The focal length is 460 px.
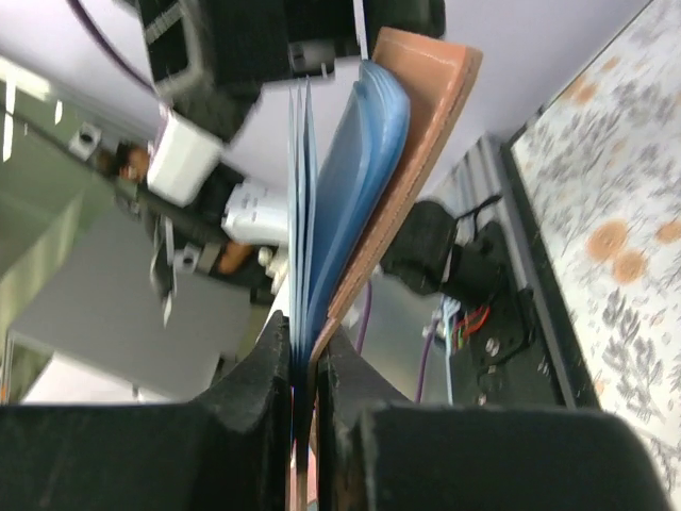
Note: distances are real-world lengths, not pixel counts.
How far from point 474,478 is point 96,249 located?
2579mm

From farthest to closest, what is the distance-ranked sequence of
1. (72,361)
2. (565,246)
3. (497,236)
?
1. (72,361)
2. (497,236)
3. (565,246)

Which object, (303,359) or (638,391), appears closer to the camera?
(303,359)

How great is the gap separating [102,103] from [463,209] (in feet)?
2.043

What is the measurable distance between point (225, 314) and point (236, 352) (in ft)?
0.694

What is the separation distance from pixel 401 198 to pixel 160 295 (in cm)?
72.5

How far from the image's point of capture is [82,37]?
0.691 metres

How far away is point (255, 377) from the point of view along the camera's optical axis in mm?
88

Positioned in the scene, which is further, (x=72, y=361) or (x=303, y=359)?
(x=72, y=361)

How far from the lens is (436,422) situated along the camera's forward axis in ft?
0.108

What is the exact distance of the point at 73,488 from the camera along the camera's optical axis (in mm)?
29

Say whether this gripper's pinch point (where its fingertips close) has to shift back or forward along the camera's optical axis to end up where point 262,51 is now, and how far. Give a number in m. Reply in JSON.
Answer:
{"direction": "forward", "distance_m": 0.047}

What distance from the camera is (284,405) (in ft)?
0.240

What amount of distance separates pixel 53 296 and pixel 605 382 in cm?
232.4

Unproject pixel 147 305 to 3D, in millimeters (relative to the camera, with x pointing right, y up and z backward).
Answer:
(-961, -246, -2217)

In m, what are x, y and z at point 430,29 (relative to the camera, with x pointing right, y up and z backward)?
(0.028, 0.071, -0.147)

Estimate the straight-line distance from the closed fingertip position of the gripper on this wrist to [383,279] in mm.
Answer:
696

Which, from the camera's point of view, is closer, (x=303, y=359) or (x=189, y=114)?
(x=303, y=359)

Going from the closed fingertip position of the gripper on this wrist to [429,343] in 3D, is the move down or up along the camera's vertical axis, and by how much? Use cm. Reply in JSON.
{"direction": "down", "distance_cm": 9.2}

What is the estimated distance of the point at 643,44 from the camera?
1.654ft

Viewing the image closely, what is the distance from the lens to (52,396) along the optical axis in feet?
8.170

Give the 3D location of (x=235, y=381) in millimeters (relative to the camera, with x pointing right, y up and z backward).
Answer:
(-20, -24, -85)

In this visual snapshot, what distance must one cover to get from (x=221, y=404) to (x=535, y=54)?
719 mm

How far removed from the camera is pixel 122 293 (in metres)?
2.201

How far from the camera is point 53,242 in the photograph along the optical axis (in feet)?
10.666

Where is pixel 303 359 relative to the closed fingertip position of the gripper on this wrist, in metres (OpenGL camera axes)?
(0.003, -0.003, 0.046)

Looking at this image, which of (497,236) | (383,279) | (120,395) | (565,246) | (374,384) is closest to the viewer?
(374,384)
